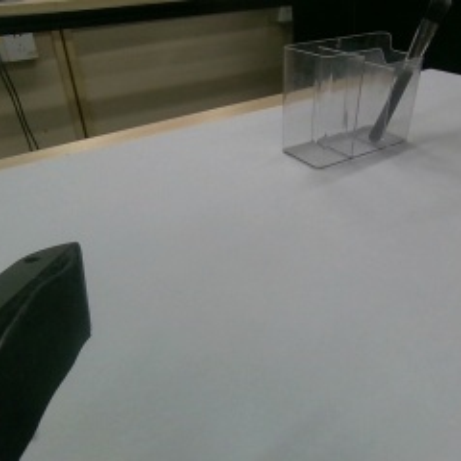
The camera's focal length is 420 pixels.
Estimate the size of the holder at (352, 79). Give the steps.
Physical size ≈ 12.2 cm
Edge pixels: (351, 37), (351, 158)
Size in pixels = 158 − 37 = 121 px
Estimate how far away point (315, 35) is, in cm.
138.4
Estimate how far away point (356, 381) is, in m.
0.197
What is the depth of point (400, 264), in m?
0.270
